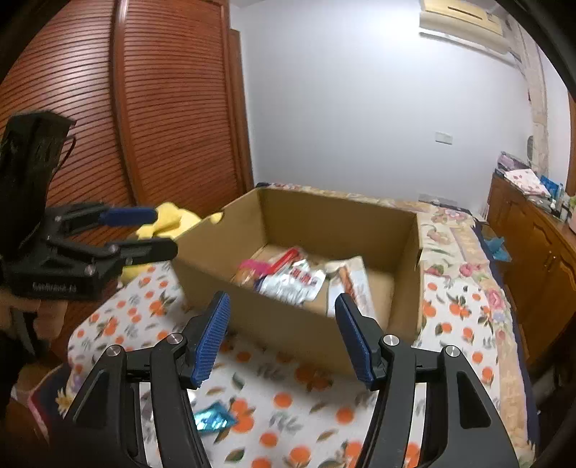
Between pixel (234, 220) and pixel (309, 155), the one that lies farther from the camera is pixel (309, 155).
Out of pixel (223, 80) and pixel (286, 421), the one further from the camera is pixel (223, 80).
In this image, the depth of pixel (298, 111) is roughly 189 centimeters.
The camera is separated from pixel (328, 175) by 212 centimeters.
From where the picture was taken, pixel (432, 188) is about 171 centimeters away.
